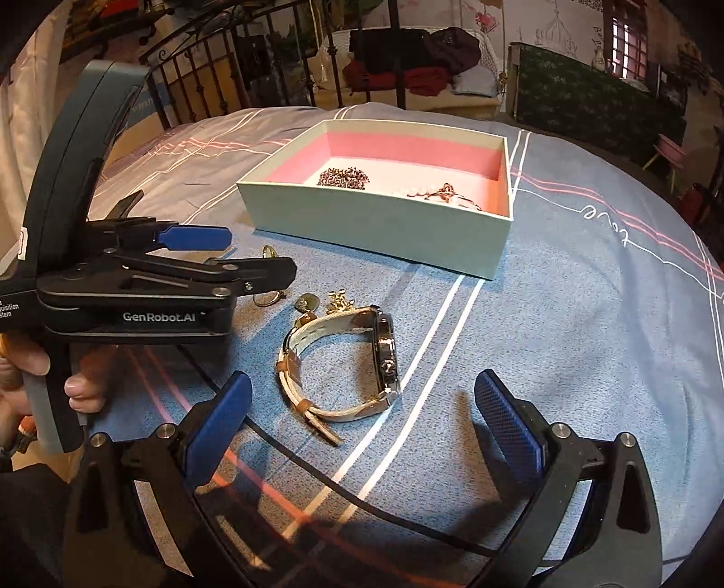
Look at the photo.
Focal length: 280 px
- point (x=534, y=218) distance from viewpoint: 20.3 cm
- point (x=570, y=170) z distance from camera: 25.2 cm
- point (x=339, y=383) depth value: 13.7 cm
